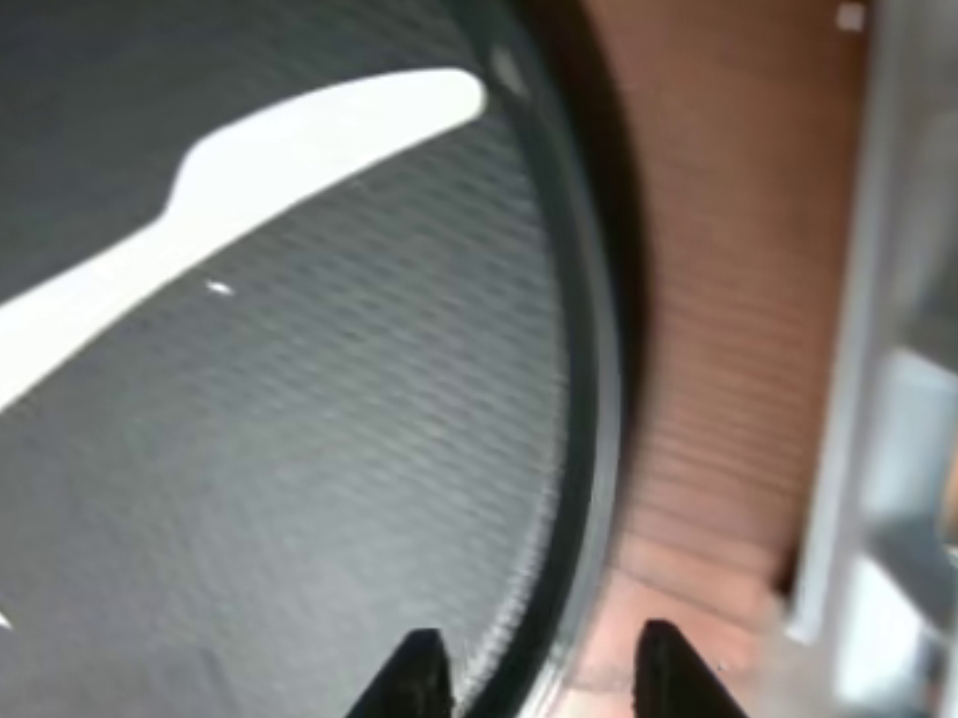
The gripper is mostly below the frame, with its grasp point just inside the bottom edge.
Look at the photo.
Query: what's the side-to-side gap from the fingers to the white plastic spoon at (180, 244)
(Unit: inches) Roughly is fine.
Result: 4 inches to the left
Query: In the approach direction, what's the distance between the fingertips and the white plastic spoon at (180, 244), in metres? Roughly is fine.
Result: 0.14 metres
